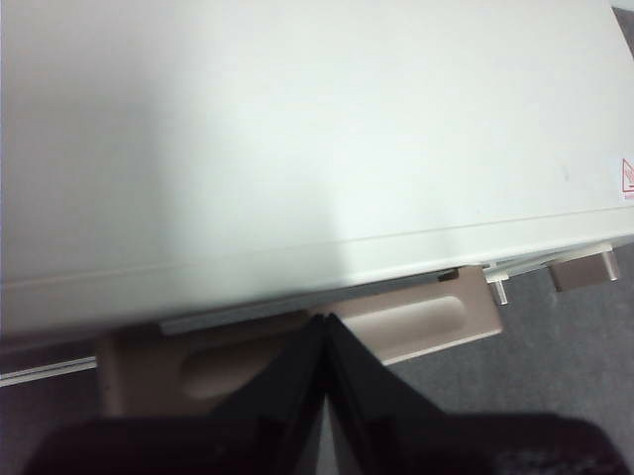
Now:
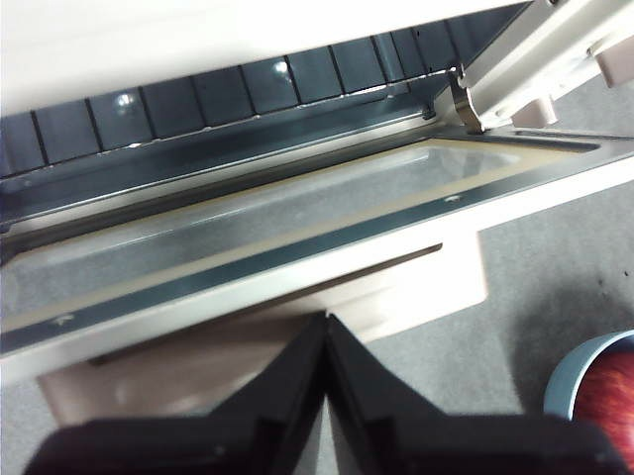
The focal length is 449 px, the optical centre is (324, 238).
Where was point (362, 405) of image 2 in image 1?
on the gripper
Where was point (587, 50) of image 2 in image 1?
[544, 262]
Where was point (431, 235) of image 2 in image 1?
hidden
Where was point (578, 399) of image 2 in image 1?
out of view
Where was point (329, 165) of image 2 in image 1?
hidden
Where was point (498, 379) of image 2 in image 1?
out of view
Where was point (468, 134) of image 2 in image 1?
hidden
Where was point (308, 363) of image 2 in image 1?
on the gripper
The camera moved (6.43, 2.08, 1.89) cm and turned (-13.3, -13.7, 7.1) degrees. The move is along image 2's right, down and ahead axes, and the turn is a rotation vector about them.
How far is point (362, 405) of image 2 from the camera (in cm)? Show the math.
Same point in image 1: it moves with the camera, so can't triangulate
Depth ≈ 8.2 cm
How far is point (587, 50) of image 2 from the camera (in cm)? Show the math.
Same point in image 1: (544, 262)
Lens distortion: small
With the camera's turn undone = (544, 262) rotated by (13.3, 13.7, -7.1) degrees = (701, 111)
Shift in x = 701 - 587 = 114 px
Pixels from centre = 701 - 324 = 377 px
Depth = (focal length * move right - pixels from centre * move ahead) / shift = (449 * 6.43 - 377 * 1.89) / 114 = (2887.07 - 712.53) / 114 = 2174.54 / 114 = 19.1 cm
